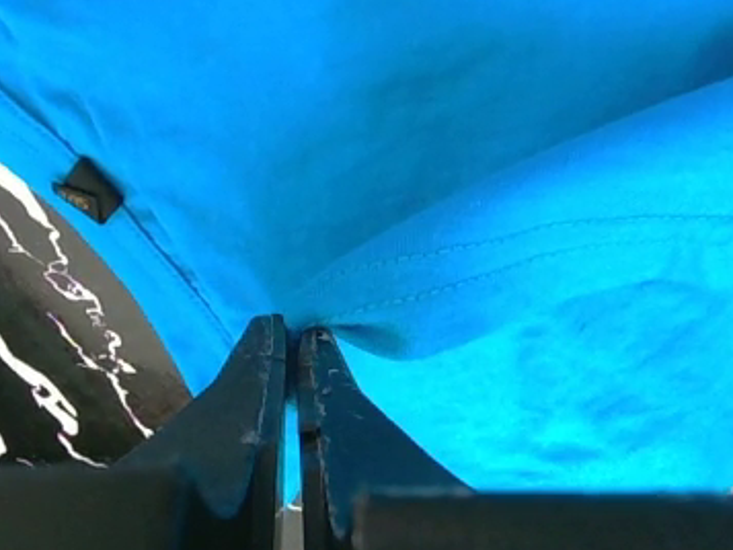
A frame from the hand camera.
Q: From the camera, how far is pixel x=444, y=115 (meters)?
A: 0.186 m
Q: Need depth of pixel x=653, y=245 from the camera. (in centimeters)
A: 16.5 cm
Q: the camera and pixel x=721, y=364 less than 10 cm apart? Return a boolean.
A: false
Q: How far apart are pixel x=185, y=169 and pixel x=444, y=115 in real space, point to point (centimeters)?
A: 6.9 cm
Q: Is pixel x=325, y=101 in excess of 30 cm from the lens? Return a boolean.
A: false
